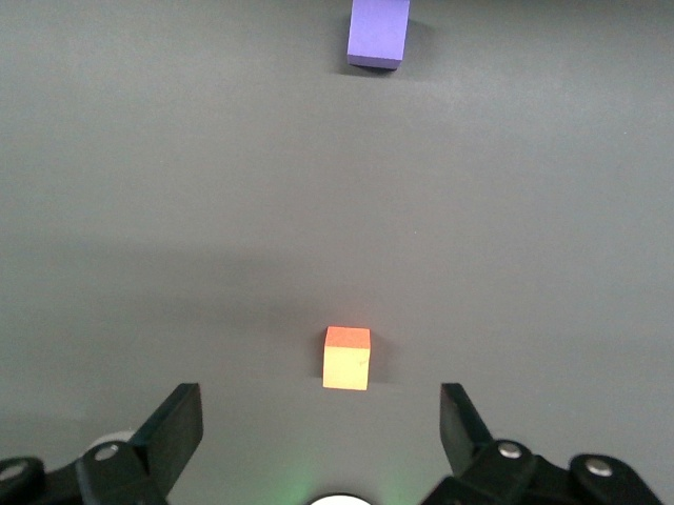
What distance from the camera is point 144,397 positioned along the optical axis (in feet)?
2.079

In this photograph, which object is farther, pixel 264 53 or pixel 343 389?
pixel 343 389

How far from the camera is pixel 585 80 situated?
491mm

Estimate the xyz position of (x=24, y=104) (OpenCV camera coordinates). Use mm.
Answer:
(-414, -197, 531)

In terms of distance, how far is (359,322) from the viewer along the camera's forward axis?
585 millimetres

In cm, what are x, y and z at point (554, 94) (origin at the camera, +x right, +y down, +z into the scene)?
(26.4, -19.7, 49.7)

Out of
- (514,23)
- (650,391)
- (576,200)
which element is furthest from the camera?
(650,391)

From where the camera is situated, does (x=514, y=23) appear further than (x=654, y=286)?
No

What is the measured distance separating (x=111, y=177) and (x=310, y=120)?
28.3 cm

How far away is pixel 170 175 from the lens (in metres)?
0.546

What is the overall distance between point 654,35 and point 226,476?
0.857m

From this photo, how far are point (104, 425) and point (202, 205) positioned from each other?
1.327 ft

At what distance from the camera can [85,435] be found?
0.656m

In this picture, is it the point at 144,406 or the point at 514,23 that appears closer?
the point at 514,23

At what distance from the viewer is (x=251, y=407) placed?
63.1 cm

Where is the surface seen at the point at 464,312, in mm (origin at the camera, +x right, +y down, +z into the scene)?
(177, 83, 575)

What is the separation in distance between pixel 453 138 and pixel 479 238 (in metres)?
0.137

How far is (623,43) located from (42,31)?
0.710 meters

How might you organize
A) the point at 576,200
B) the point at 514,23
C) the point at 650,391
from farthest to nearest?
the point at 650,391
the point at 576,200
the point at 514,23

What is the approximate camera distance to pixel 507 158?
51.9 cm

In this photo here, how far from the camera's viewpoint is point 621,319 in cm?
56.6

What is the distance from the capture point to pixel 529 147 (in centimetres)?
51.5

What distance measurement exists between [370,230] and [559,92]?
0.290 metres
